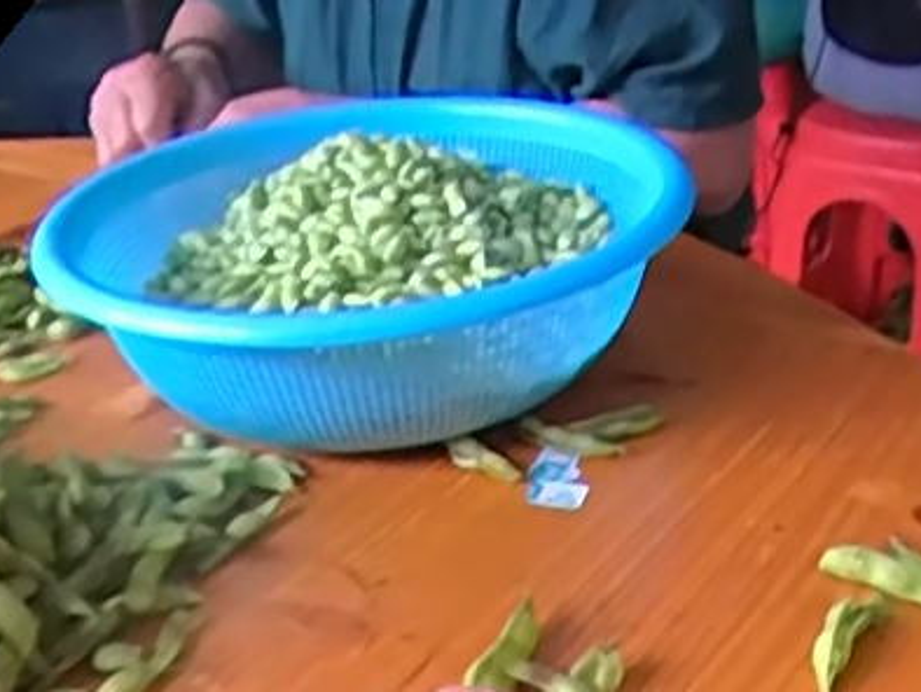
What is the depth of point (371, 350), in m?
0.57
